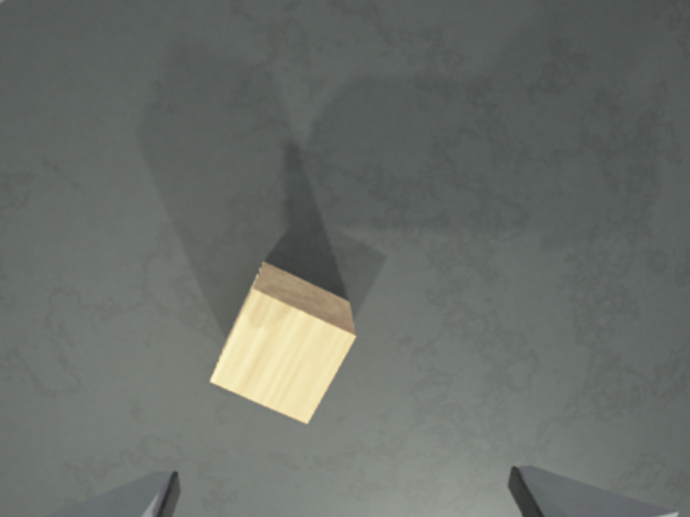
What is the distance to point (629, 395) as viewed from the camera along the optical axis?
0.851 ft

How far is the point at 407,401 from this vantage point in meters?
0.251

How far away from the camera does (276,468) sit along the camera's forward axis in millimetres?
257

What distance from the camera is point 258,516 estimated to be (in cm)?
26.4

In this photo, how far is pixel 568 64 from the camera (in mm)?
219

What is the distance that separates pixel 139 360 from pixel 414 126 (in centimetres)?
16.1

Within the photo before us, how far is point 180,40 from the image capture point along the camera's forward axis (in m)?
0.208

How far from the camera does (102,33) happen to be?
0.205 metres

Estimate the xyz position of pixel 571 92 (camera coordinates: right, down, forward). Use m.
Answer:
(0.100, -0.073, 0.222)

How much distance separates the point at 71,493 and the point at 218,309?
5.65 inches

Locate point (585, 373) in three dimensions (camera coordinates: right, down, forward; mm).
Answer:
(121, 57, 254)

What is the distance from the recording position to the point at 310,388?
20.3cm
